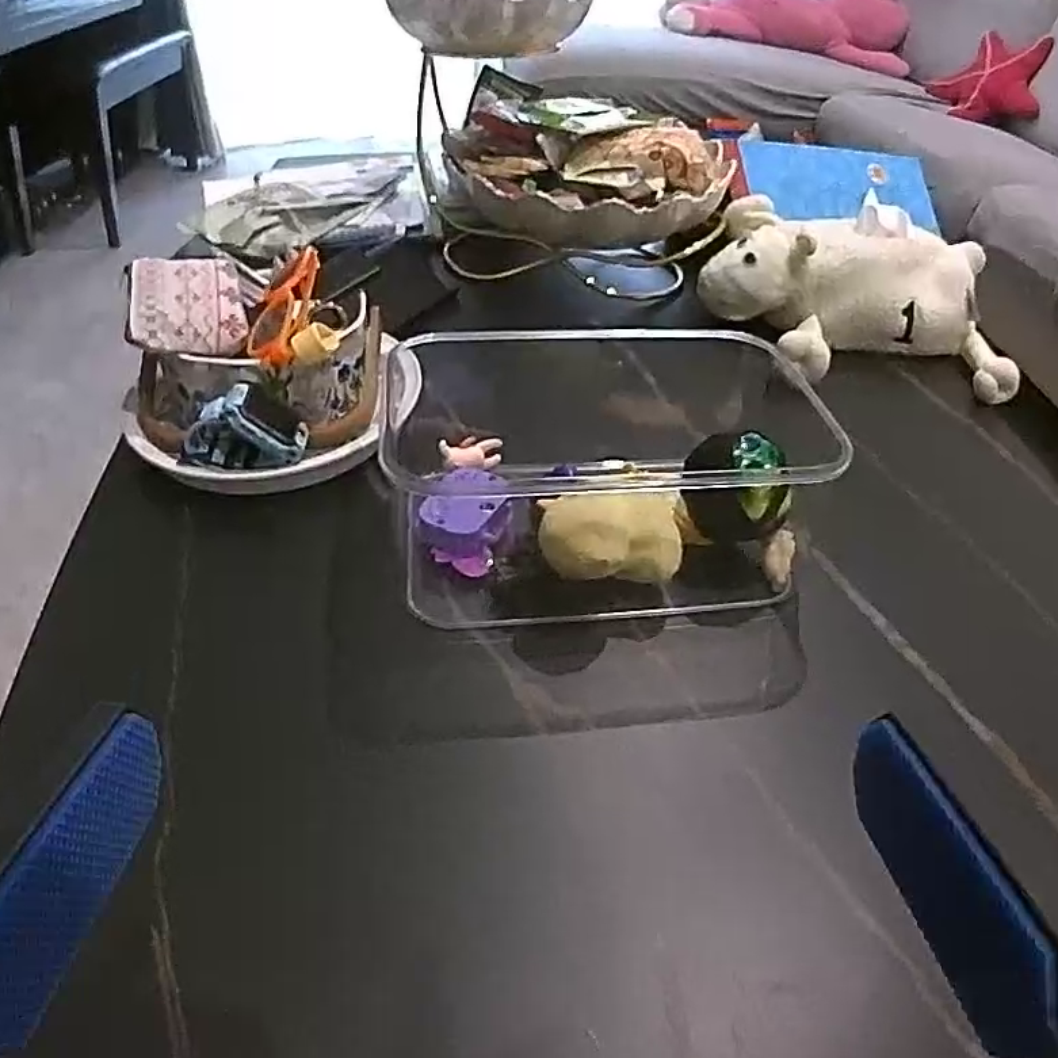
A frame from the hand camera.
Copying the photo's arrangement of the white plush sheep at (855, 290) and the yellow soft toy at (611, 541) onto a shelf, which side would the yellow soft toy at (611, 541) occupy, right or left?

left

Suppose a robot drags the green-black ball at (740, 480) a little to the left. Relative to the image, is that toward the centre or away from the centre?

toward the centre

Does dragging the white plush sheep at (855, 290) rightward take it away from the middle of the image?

yes

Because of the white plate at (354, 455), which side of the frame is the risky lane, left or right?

left

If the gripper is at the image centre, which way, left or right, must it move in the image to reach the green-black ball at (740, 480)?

right

